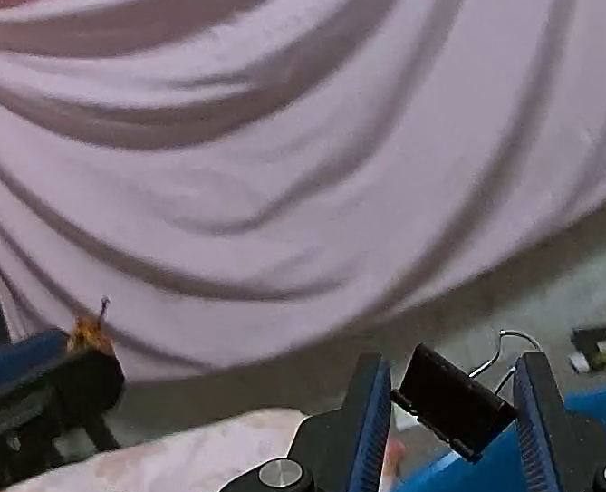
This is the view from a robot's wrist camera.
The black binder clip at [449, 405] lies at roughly 4.4 inches from the camera.
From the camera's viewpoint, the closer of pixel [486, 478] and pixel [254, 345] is pixel [486, 478].
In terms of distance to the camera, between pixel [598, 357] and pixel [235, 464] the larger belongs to pixel [598, 357].
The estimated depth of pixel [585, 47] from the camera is 32.9 inches.
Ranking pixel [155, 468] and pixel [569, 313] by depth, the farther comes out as pixel [569, 313].
